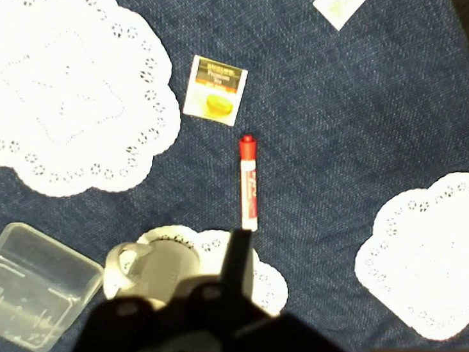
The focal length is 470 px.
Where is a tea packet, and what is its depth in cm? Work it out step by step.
Location: (215, 90)
Edge pixels: (206, 119), (221, 63)
Size in pixels = √((221 − 206)² + (119 − 63)²) = 58 px
Actual size ≈ 6.4 cm
Depth = focal length × actual size ÷ size in pixels = 470 × 6.4 ÷ 58 = 51.9 cm
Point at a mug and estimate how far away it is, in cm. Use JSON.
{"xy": [165, 269], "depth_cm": 52.8}
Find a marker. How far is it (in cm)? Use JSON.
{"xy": [248, 184], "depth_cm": 55.1}
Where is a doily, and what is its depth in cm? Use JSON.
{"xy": [271, 286], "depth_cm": 63.2}
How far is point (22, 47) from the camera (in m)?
0.481
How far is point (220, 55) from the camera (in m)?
0.495
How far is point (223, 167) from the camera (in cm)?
55.1
